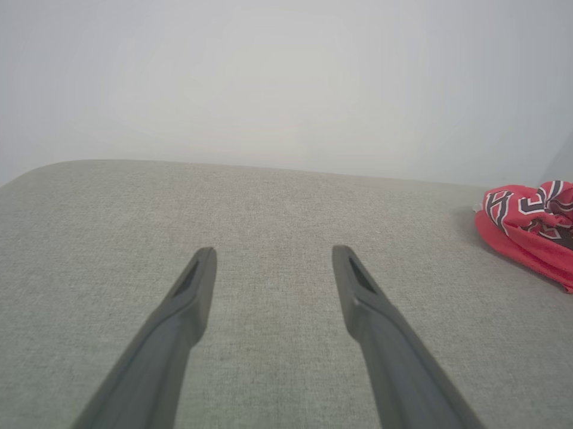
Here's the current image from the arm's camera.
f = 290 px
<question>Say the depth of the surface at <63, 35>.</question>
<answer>442 millimeters</answer>
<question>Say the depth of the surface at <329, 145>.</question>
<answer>586 millimeters</answer>
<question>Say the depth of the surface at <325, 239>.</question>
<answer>289 millimeters</answer>
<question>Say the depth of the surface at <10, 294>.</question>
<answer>211 millimeters</answer>
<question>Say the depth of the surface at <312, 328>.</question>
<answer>209 millimeters</answer>
